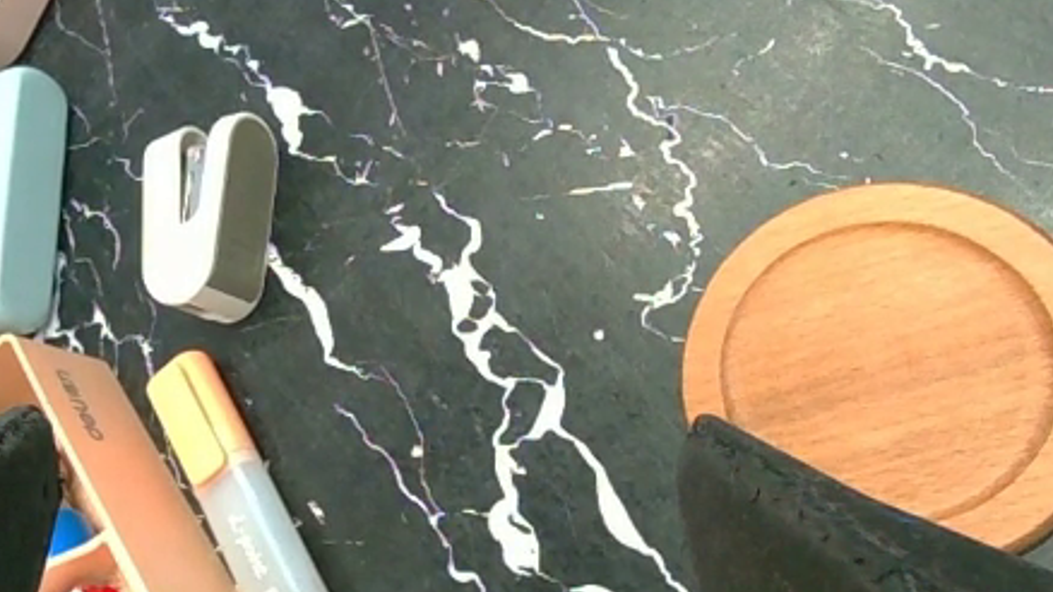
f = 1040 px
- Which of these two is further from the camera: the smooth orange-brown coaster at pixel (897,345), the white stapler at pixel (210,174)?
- The more distant is the white stapler.
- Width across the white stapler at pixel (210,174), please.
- roughly 41 mm
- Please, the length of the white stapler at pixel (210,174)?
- Roughly 59 mm at its longest.
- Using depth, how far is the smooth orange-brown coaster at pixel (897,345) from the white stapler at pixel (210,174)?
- It's about 200 mm.
